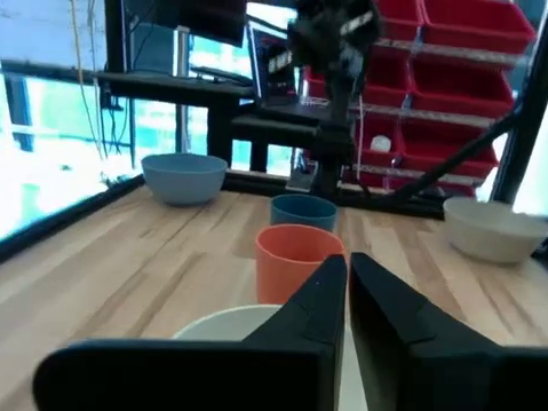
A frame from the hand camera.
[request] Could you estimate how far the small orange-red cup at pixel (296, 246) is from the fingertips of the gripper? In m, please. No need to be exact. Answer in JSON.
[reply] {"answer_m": 0.33}
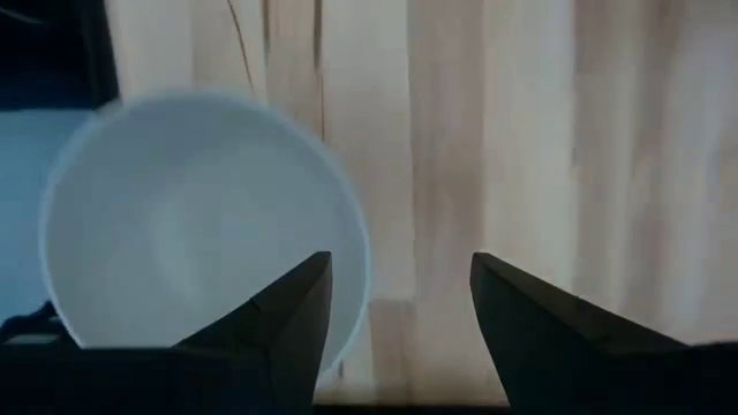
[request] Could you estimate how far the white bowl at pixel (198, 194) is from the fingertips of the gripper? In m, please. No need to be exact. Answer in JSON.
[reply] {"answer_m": 0.19}
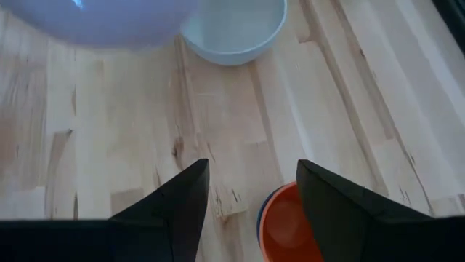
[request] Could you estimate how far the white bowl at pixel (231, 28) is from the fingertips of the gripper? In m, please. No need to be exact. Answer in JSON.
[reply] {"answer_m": 0.32}
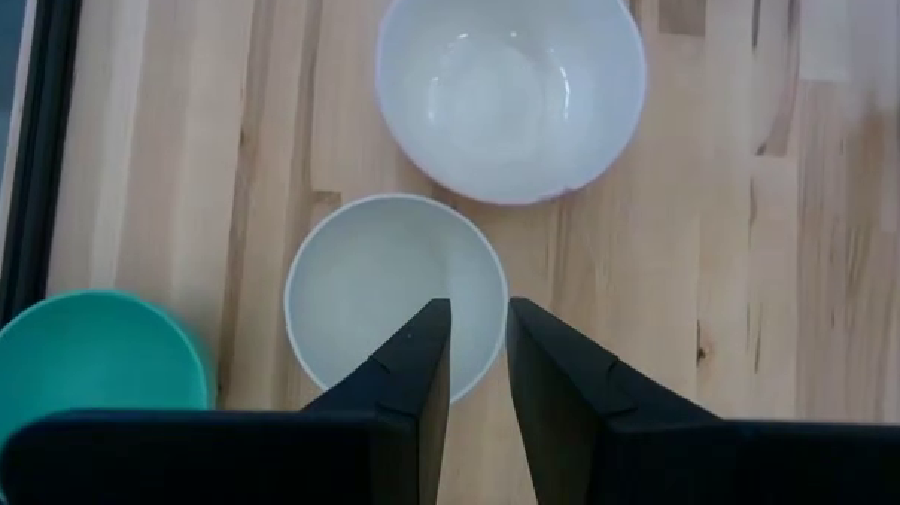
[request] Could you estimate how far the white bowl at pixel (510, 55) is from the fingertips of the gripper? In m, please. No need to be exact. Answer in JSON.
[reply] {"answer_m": 0.35}
